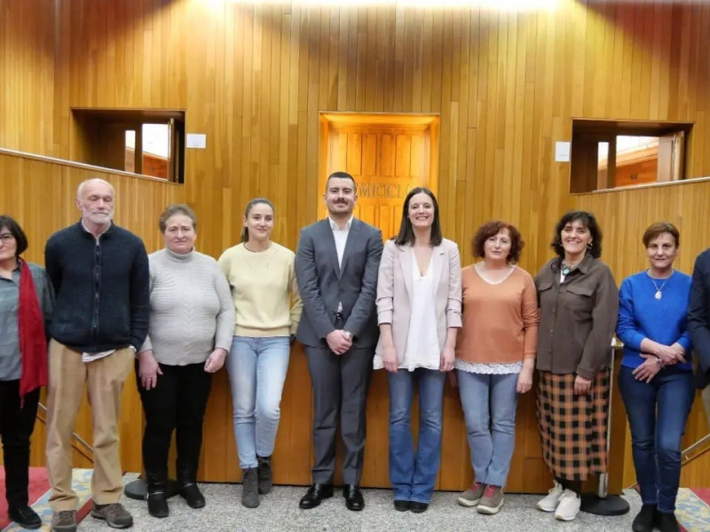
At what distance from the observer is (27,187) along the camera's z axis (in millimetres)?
4020

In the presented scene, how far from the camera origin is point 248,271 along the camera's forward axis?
262 cm

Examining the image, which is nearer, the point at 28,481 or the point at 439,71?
the point at 28,481

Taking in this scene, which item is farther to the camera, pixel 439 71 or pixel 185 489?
pixel 439 71

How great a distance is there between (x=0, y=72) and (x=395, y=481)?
4833 mm

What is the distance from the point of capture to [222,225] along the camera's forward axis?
19.4ft

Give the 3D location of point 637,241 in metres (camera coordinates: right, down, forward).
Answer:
(2.54, -0.22, 5.19)

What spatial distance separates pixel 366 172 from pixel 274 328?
12.8 ft

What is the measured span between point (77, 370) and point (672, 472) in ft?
7.82

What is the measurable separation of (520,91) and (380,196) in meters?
1.78

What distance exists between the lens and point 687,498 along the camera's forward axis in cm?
273

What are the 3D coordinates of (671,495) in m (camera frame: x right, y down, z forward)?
(1.27, 0.92, 2.32)

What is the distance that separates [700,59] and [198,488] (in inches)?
243

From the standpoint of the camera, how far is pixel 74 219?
4547 millimetres

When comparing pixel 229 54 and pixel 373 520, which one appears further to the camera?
pixel 229 54

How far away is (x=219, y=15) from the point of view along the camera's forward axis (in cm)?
580

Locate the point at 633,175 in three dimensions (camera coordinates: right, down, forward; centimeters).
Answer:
(308, -101, 639)

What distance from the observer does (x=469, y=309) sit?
2566mm

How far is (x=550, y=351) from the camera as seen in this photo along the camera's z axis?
2488 millimetres

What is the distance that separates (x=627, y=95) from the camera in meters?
5.88

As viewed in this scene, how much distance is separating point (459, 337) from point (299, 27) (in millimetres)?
4343
